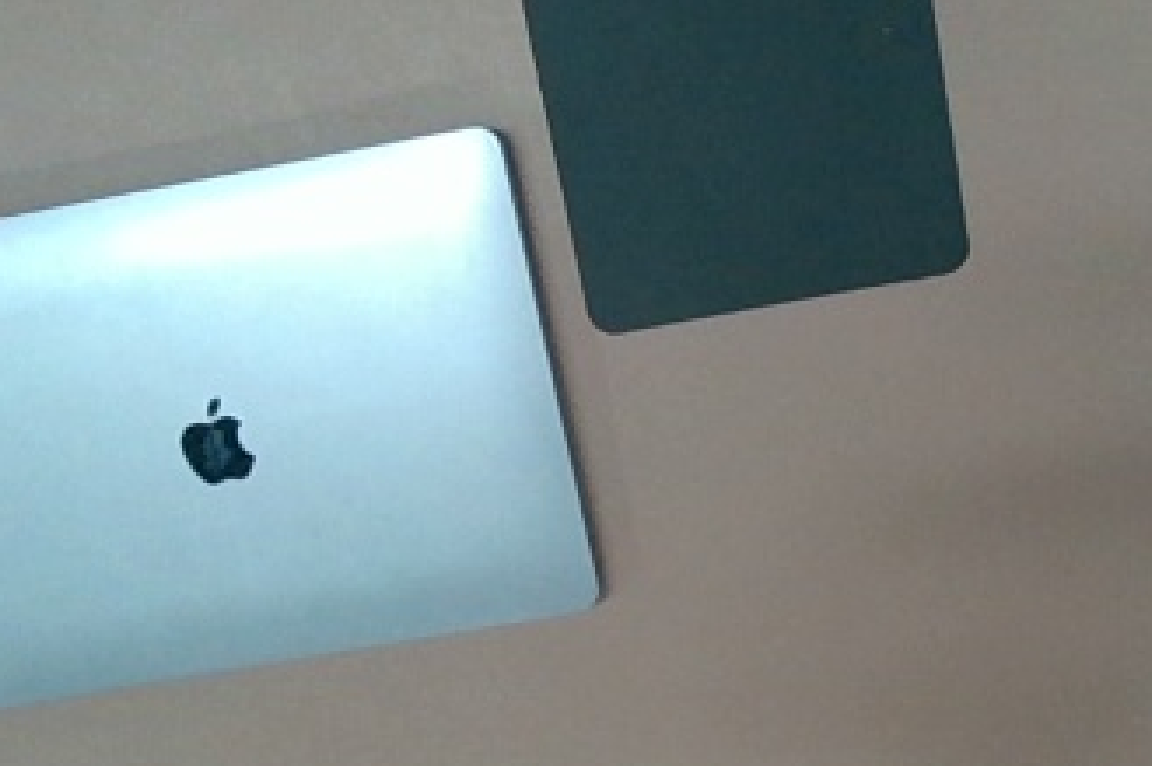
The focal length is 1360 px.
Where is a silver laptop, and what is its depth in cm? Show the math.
Pixel: (229, 421)
Endpoints: (157, 188), (247, 663)
Span in the image = √((247 - 157)² + (663 - 188)²) = 483 px
Physical span ≈ 21.1 cm
Depth = focal length × physical span / span in the image = 1360 × 21.1 / 483 = 59.4 cm
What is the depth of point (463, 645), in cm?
61.9
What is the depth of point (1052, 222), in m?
0.57
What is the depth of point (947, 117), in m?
0.56
